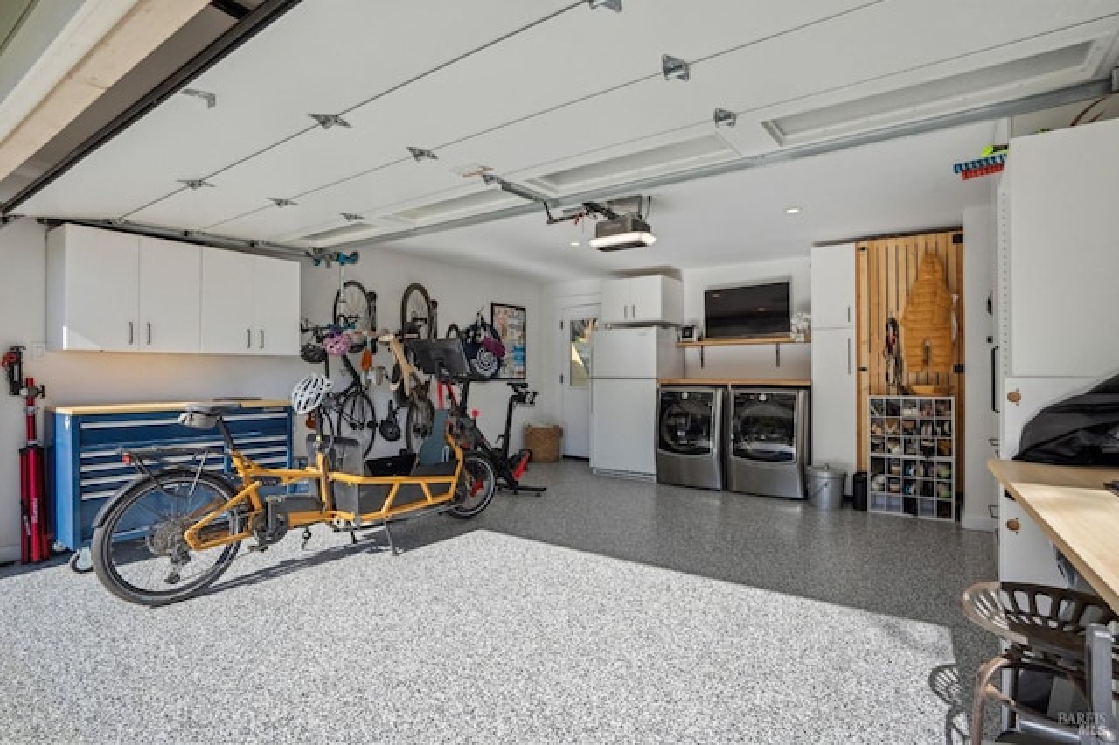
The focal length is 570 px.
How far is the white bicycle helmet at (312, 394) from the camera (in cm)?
360.0
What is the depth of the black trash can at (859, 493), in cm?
504.1
